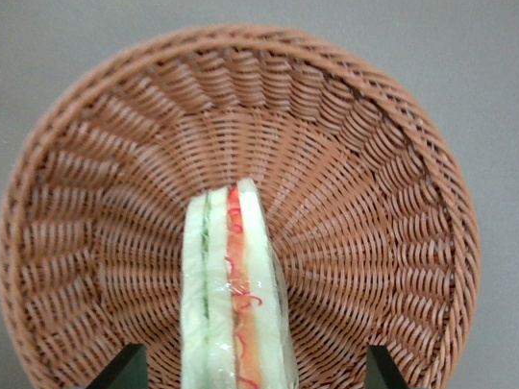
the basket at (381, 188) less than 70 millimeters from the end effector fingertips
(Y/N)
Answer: N
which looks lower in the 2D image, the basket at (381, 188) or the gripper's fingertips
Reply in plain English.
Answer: In the 2D image, the gripper's fingertips appear lower than the basket at (381, 188).
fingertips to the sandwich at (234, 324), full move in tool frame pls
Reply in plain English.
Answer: 13 millimeters left, 5 millimeters up and 18 millimeters forward in the hand's frame.
